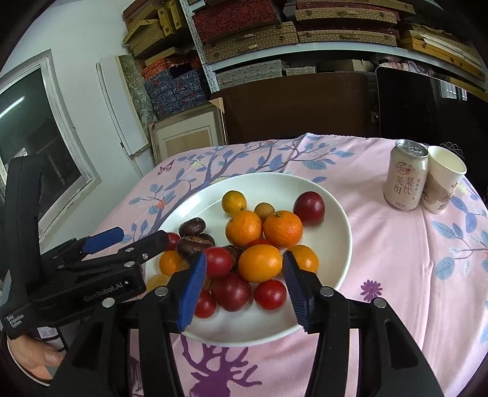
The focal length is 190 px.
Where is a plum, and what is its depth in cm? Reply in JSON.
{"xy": [309, 208], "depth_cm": 21.0}
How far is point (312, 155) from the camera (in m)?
0.366
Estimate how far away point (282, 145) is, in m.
0.414
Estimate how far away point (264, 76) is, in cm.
85.3
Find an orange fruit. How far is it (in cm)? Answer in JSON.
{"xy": [260, 263], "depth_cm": 15.7}
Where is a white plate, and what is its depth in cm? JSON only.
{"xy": [335, 211], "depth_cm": 20.4}
